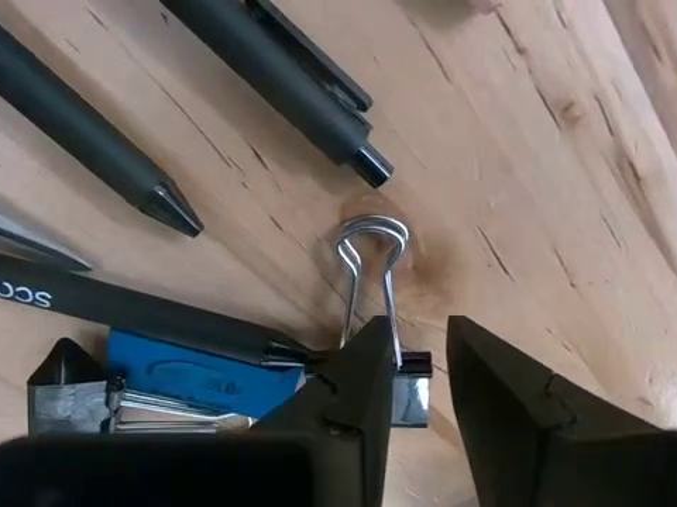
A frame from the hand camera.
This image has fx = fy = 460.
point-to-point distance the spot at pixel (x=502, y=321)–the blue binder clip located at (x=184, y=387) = 90mm.
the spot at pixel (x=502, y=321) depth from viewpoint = 123mm.
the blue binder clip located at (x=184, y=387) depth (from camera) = 131mm.
